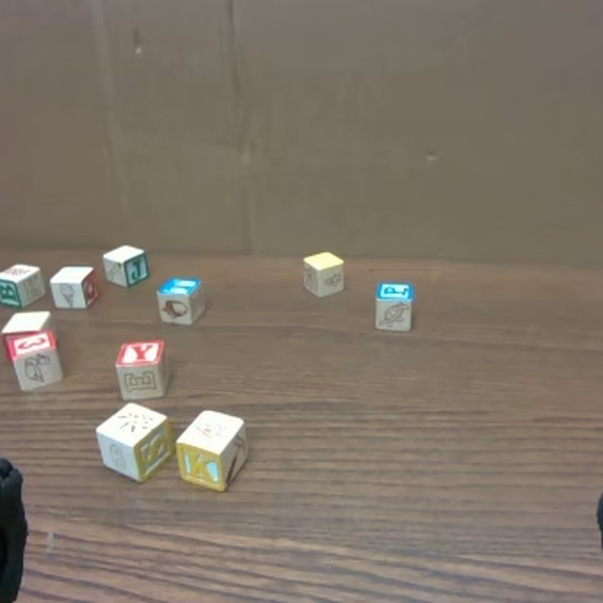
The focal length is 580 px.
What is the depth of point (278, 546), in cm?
29.9
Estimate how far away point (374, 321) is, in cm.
51.0
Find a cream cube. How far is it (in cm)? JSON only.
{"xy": [136, 434], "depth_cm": 33.4}
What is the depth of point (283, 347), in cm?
47.4
